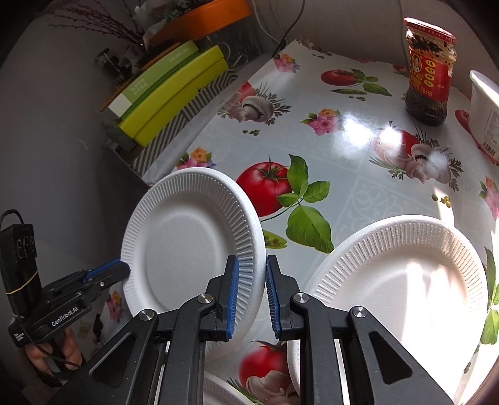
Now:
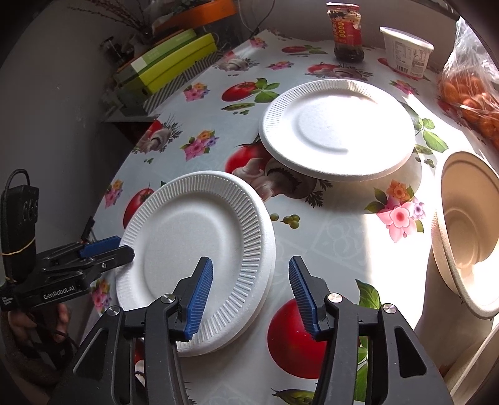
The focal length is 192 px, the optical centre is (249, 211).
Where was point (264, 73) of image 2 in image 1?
[301, 139]
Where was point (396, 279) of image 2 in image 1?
out of view
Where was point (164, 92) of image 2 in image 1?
[158, 142]
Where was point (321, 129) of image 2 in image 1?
hidden
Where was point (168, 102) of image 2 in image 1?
[165, 162]
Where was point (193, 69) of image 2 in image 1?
[196, 103]
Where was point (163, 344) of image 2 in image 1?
on the gripper
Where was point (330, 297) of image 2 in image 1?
on the gripper
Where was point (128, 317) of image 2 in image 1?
on the gripper
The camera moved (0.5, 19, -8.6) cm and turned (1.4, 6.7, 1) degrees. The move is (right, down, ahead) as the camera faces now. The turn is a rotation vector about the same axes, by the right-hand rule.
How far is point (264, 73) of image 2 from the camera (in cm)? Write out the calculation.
Match in image 1: (301, 139)
Lens distortion: too large to triangulate
Estimated depth: about 30.3 cm
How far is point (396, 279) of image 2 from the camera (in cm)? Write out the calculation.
Match in image 1: out of view, so can't triangulate
Estimated depth: about 10.5 cm
